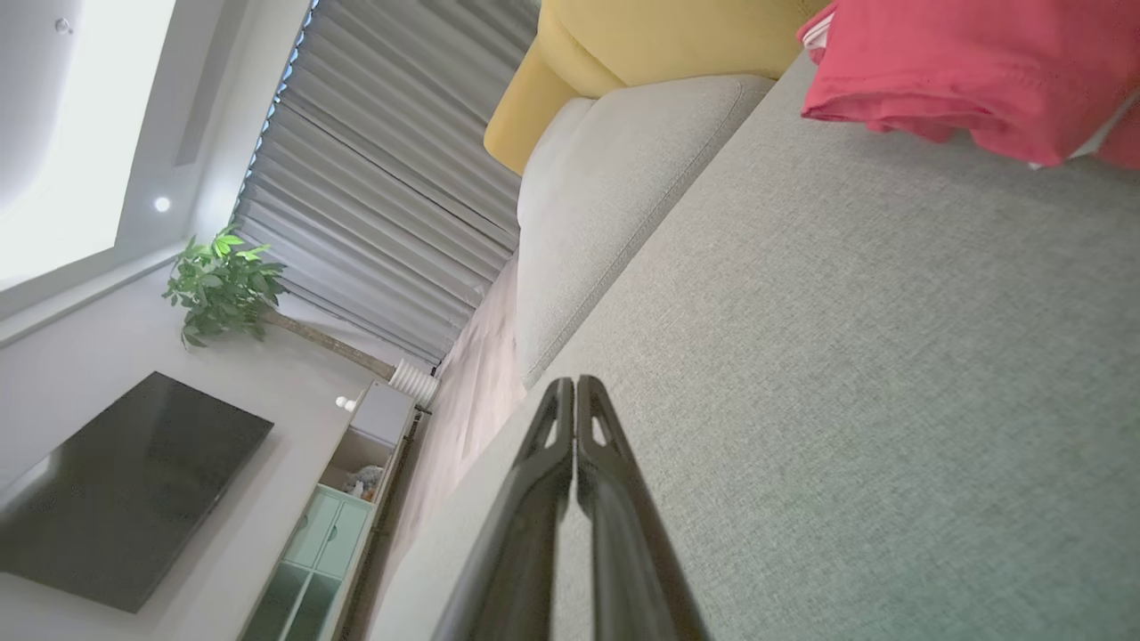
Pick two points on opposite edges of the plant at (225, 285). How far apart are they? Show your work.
Real size ≈ 82.0 cm
Edge pixels: (196, 347), (246, 242)
Apparent size = √((246 - 196)² + (347 - 242)²) = 116 px
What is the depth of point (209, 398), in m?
2.573
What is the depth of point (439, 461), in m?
2.360
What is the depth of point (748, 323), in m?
0.230
